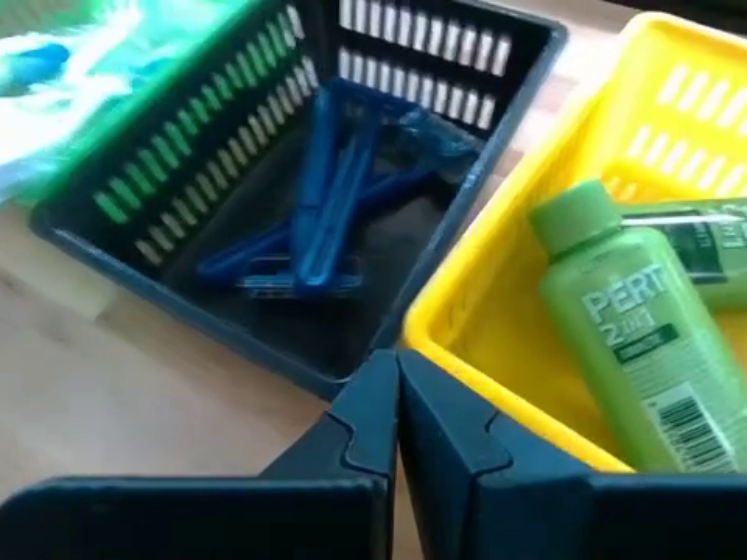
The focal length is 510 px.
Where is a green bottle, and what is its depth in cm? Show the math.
Position in the image: (671, 388)
Endpoints: (589, 383), (709, 314)
Span in the image = sqrt((709 - 589)^2 + (383 - 314)^2) = 138 px
Real span: about 3.5 cm
Distance = focal length * real span / span in the image = 510 * 3.5 / 138 = 12.9 cm
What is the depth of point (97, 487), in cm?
3.5
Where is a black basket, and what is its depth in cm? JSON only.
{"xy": [185, 187], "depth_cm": 18.8}
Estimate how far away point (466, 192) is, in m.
0.141
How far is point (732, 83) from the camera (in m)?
0.166
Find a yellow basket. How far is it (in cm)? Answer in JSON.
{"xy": [708, 122], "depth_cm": 17.7}
